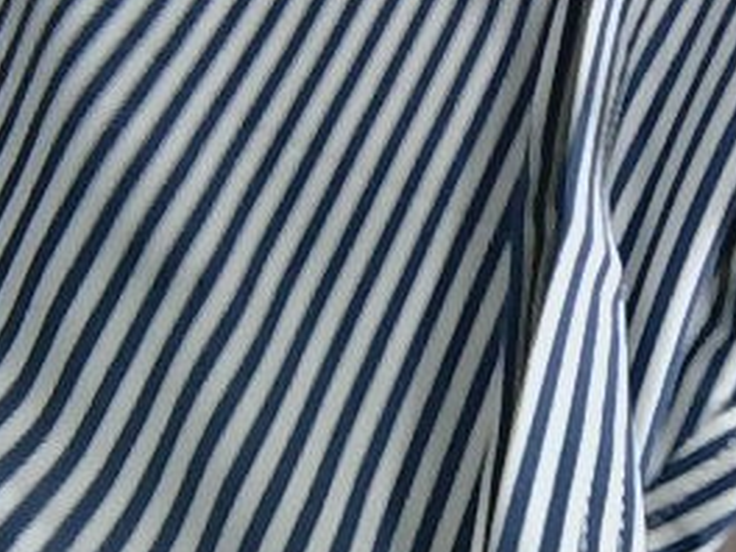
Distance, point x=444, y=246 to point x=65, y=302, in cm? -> 6.3cm.
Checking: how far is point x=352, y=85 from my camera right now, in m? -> 0.238m.
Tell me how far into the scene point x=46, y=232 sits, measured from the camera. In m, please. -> 0.223m.
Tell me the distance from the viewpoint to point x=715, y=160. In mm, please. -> 233mm.
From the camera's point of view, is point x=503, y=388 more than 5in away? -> Yes.
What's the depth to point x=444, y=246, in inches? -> 8.8in.
